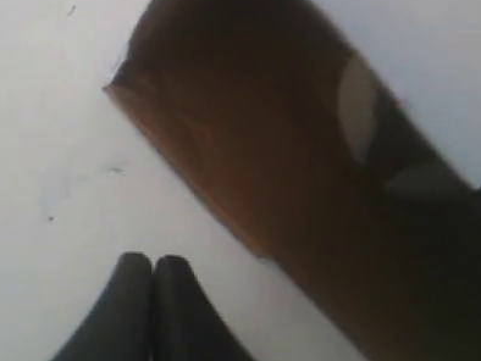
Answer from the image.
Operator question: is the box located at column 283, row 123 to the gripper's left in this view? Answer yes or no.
No.
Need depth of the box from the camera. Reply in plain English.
The distance from the camera to the box is 0.272 m.
